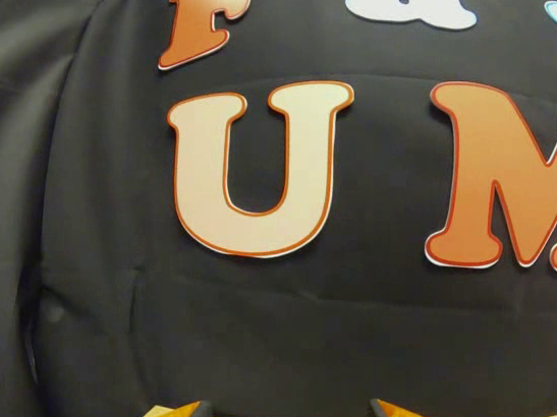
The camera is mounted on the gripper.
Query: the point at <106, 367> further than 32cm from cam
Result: Yes
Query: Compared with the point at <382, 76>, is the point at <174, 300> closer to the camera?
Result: No
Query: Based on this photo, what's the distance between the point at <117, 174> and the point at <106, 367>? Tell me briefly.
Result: Roughly 45.4cm.
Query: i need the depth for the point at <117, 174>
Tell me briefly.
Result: Depth: 60.8cm.
